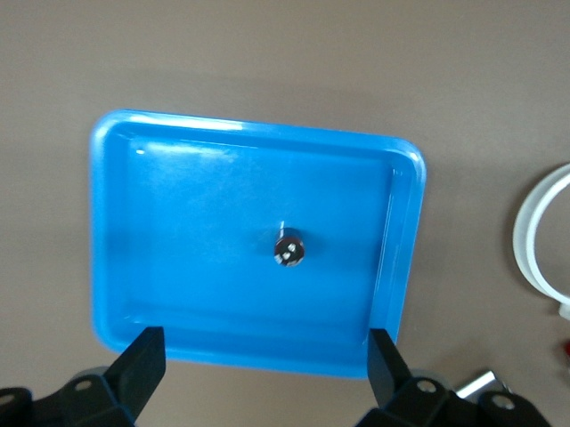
The distance between the lens and the point at column 428, row 157 is 368 mm.
From the point at column 339, row 249 to the point at column 428, row 157 it is 137 mm.
The segment joining the point at column 65, row 15 and the point at column 544, row 64 has a length of 485 mm.
Taking depth into account, the point at column 125, row 59 and the point at column 252, row 183 are 181 mm apart.
Between the point at column 10, row 304 and the point at column 65, row 15, the one lying at greater depth is the point at column 10, row 304.
The depth of the point at column 125, row 59 is 349 mm.
